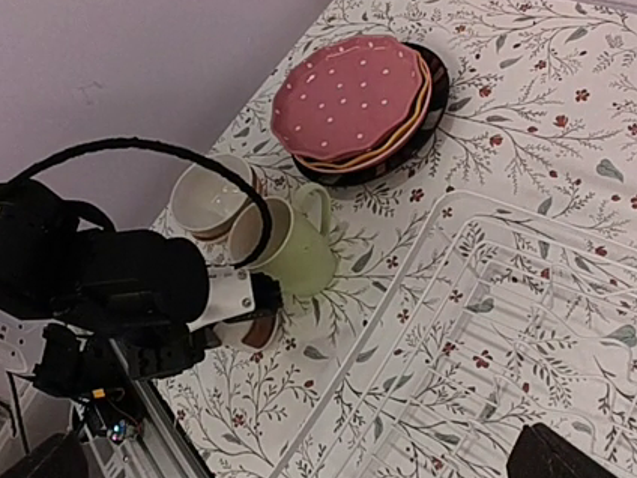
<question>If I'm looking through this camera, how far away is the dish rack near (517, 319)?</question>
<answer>407 mm</answer>
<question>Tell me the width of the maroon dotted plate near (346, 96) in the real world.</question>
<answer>191 mm</answer>
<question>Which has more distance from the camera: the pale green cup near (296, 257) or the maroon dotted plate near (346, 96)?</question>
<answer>The maroon dotted plate</answer>
